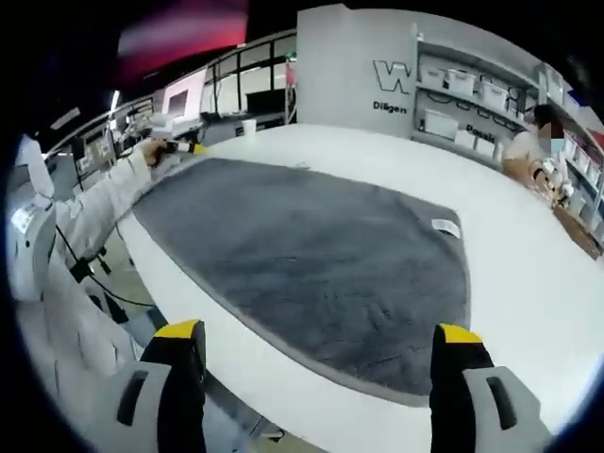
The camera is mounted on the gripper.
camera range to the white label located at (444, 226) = 271 mm
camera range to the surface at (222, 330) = 153 mm
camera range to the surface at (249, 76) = 3479 mm
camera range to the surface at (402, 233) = 257 mm
